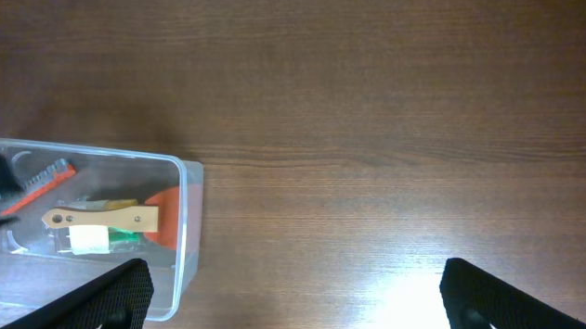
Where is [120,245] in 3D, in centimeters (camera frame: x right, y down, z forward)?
(-23.9, 11.2, 41.4)

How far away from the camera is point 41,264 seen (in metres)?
0.434

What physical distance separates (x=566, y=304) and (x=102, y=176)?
0.673 meters

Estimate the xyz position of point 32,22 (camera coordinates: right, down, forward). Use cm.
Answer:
(-36.2, -19.8, 41.4)

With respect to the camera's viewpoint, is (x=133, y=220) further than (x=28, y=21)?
No

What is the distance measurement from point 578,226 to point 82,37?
0.731 meters

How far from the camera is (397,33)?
40.4cm

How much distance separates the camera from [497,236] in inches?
16.29

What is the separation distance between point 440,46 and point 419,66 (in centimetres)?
3.8

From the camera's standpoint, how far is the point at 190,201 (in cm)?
36.0

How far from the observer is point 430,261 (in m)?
0.418

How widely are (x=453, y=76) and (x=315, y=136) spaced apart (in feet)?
0.667

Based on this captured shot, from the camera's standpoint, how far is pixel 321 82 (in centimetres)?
40.9

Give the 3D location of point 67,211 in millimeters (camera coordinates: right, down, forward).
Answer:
(-275, 58, 363)

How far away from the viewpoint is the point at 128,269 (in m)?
0.085

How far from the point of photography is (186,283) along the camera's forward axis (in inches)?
15.57

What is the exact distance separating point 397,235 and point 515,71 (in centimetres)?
27.2

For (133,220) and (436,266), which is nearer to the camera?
(133,220)

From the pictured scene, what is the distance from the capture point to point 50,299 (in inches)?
17.22

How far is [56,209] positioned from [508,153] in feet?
1.921
